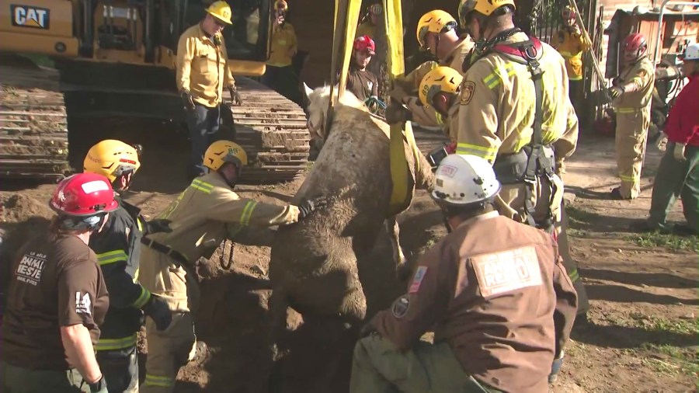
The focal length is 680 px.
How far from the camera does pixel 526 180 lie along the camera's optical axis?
4398mm

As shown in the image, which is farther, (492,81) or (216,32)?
(216,32)

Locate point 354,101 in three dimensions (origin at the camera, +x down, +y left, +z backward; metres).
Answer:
(-0.72, -0.04, -5.21)

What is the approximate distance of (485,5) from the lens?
4.18 m

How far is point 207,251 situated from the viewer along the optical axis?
485 cm

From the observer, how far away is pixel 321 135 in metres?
5.33

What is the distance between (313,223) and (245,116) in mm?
3500

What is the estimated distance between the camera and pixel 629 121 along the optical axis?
8.78 m

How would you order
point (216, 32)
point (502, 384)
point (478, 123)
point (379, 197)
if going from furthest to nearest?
point (216, 32), point (379, 197), point (478, 123), point (502, 384)

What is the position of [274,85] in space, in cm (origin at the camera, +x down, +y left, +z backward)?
(-194, 132, -1202)

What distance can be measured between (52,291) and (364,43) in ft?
20.1

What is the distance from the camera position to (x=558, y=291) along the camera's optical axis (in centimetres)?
355

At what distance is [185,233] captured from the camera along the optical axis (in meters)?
4.66

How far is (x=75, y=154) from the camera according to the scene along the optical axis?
28.8 ft

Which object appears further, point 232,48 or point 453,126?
point 232,48

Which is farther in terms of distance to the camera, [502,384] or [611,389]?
[611,389]

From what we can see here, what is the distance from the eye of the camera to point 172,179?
8250 millimetres

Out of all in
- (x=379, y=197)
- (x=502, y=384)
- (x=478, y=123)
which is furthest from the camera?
(x=379, y=197)

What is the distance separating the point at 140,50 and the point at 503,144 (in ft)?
18.6

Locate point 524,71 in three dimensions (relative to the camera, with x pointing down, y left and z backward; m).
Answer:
(-0.76, -1.07, -4.18)

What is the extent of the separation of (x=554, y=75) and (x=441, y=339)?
6.62 feet

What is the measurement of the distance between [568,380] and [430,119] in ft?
7.11

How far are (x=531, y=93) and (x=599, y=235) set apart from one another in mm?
3712
